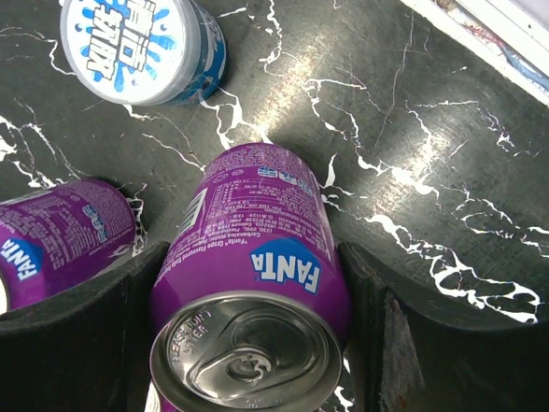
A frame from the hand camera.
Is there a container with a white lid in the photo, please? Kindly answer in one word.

Yes

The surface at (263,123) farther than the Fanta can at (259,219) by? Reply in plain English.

Roughly 13.1 cm.

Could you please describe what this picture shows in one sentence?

A gripper with dark fingers is positioned around a purple Fanta can, with another purple can and a blue and white container nearby on a black surface with white veins.

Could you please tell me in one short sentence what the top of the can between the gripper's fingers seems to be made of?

It seems to be made of metal.

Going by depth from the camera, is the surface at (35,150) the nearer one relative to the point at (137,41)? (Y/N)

N

